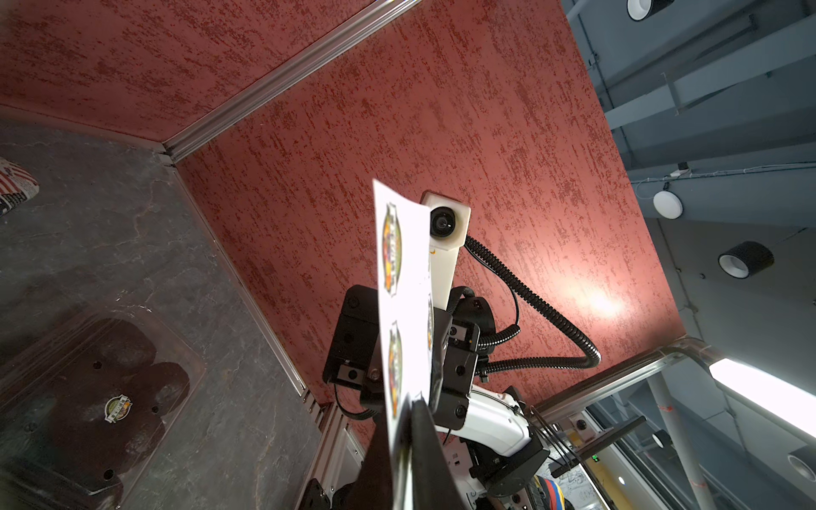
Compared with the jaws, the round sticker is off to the left.
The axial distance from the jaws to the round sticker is 13 centimeters.
